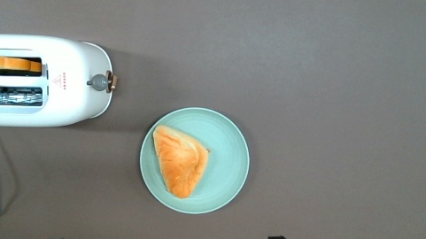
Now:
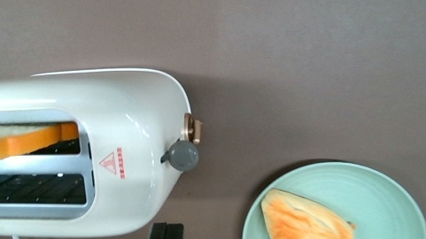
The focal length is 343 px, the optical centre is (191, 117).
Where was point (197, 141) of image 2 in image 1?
[113, 87]
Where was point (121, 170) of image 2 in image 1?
[64, 85]
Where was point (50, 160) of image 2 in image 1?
[23, 79]
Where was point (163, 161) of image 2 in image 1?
[88, 84]
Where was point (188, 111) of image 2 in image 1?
[109, 69]
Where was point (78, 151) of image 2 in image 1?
[40, 75]
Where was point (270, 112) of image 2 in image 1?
[162, 77]
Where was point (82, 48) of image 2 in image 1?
[44, 26]
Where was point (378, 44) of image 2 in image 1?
[226, 40]
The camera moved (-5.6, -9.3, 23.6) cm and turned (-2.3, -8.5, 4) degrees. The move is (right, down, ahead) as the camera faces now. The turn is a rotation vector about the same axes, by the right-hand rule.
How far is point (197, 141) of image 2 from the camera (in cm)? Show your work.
In image 1: (113, 87)
Lens distortion: small
With the camera's turn undone = (113, 87) rotated by (2.3, 8.5, -4) degrees = (163, 78)
Disparity in y = 78 - 141 = -63 px
Pixels from centre = 78 - 117 = -39 px
Depth = (focal length × move down - pixels from centre × move ahead) / disparity = (343 × (-9.3) - (-39) × 23.6) / (-63) = (-3189.9 - (-920.4)) / (-63) = -2269.5 / (-63) = 36.0 cm
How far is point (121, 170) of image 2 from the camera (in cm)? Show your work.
In image 1: (64, 85)
Lens distortion: small
With the camera's turn undone = (64, 85) rotated by (2.3, 8.5, -4) degrees = (117, 80)
Disparity in y = 80 - 170 = -90 px
Pixels from centre = 80 - 117 = -37 px
Depth = (focal length × move down - pixels from centre × move ahead) / disparity = (343 × (-9.3) - (-37) × 23.6) / (-90) = (-3189.9 - (-873.2)) / (-90) = -2316.7 / (-90) = 25.7 cm
